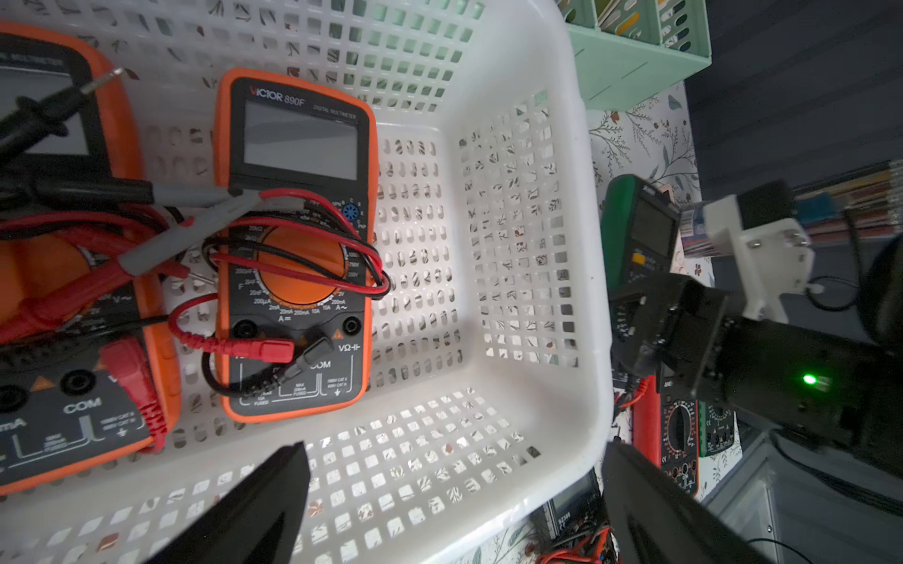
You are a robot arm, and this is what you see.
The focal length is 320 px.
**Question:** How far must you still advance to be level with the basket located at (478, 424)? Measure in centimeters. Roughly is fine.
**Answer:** 8

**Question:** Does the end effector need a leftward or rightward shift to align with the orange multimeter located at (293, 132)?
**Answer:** left

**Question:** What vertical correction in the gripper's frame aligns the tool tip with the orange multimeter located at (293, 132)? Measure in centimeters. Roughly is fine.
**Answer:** 8 up

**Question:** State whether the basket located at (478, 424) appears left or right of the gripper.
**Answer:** right

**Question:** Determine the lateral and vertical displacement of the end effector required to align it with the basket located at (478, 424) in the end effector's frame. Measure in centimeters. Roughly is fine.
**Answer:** 2 right / 8 down

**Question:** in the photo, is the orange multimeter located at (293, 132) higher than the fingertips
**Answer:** yes

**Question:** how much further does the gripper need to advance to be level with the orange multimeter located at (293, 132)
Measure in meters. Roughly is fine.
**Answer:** 0.12

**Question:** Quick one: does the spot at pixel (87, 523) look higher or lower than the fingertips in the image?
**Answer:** lower

